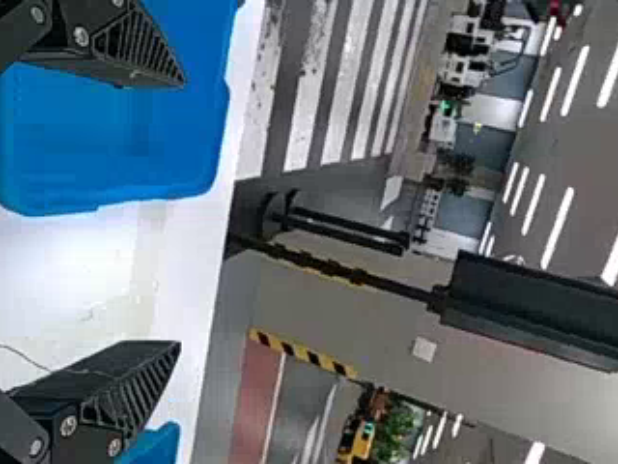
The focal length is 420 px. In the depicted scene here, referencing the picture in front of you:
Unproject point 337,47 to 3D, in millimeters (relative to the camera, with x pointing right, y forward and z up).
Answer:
(209, 3066, 1366)

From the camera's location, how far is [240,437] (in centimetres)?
335.0

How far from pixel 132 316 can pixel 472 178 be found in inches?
527.84

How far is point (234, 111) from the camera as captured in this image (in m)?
0.62

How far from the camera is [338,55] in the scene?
10.291 feet

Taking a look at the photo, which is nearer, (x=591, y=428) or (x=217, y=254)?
(x=217, y=254)

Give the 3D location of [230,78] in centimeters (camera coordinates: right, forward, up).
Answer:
(-10.8, 58.7, 21.5)

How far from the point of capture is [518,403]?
2.37m

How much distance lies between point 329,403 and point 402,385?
15.216ft

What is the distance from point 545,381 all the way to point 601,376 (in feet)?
0.93

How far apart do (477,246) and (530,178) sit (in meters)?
4.42

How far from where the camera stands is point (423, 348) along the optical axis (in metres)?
2.51

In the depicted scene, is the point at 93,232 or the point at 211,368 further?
the point at 211,368

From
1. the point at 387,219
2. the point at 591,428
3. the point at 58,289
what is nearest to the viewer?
the point at 58,289

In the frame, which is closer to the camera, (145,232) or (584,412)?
(145,232)

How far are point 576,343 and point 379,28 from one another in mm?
3429

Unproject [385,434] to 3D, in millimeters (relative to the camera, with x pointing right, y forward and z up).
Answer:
(1926, 10416, -5090)

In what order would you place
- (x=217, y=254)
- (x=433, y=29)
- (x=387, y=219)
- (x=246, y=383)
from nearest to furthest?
(x=217, y=254)
(x=246, y=383)
(x=433, y=29)
(x=387, y=219)

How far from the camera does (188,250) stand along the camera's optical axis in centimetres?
60.6

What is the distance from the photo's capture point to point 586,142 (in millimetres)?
5684

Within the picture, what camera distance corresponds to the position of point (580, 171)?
5.55 m

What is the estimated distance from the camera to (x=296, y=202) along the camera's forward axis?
3.12 meters

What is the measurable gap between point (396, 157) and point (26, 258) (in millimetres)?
6763
